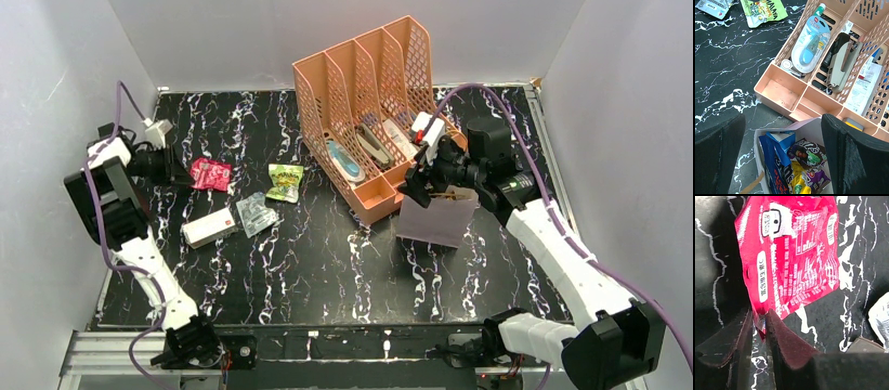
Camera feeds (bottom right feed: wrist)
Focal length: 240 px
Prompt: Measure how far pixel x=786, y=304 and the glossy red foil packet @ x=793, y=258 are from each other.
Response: Approx. 0.032 meters

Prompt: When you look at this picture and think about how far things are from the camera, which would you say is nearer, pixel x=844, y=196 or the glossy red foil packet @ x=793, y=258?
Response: The glossy red foil packet @ x=793, y=258

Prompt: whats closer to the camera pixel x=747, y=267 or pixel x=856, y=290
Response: Pixel x=747, y=267

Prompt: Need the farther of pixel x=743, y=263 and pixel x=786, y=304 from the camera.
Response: Pixel x=786, y=304

